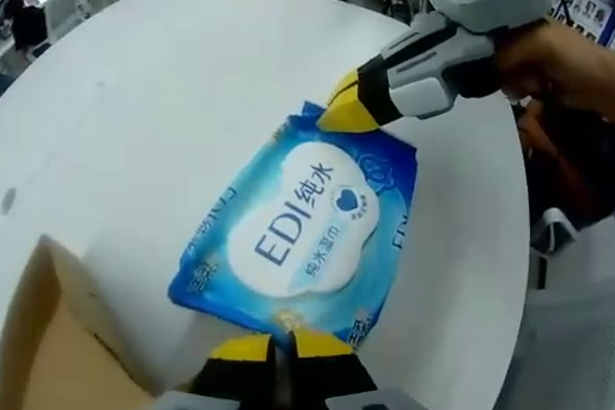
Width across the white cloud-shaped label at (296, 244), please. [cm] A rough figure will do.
7

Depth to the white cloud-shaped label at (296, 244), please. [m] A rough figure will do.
0.14

